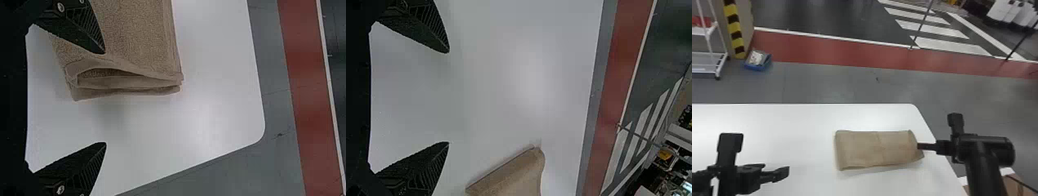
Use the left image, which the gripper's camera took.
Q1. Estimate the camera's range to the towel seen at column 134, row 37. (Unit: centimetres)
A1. The z-distance from the camera to the towel seen at column 134, row 37 is 26.0 cm.

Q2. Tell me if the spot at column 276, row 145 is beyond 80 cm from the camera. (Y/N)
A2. Y

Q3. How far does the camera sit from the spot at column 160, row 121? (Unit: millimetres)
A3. In this image, the depth of the spot at column 160, row 121 is roughly 283 mm.

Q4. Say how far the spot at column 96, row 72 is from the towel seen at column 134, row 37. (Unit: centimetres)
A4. distance from the spot at column 96, row 72 to the towel seen at column 134, row 37 is roughly 7.7 cm

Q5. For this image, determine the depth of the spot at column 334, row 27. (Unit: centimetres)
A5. The range from the camera to the spot at column 334, row 27 is 246.5 cm.

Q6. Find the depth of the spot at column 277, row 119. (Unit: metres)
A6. The spot at column 277, row 119 has a depth from the camera of 1.705 m.

